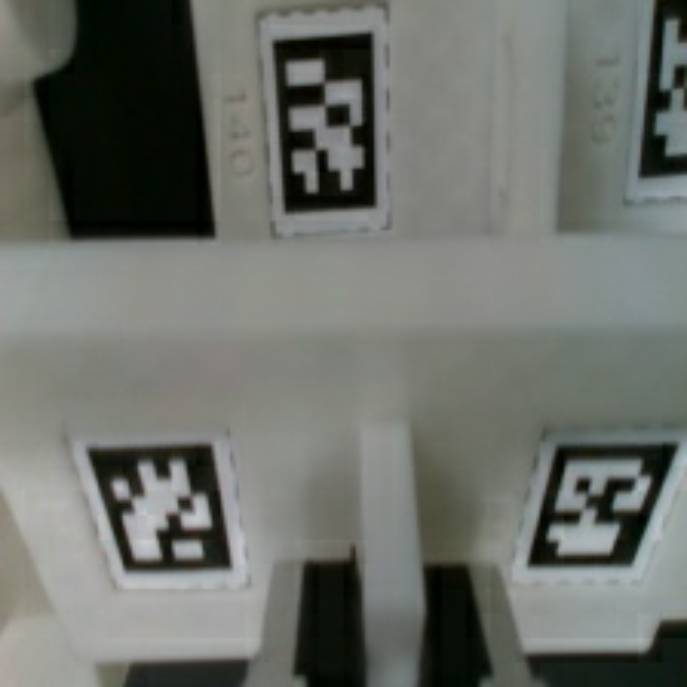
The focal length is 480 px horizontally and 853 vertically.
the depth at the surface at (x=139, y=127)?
4.5 inches.
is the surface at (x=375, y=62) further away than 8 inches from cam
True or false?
False
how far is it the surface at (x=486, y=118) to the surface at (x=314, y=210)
1.5 inches or so.
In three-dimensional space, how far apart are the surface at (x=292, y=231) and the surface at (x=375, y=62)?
approx 1.0 inches
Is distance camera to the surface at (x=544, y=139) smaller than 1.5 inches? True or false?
False
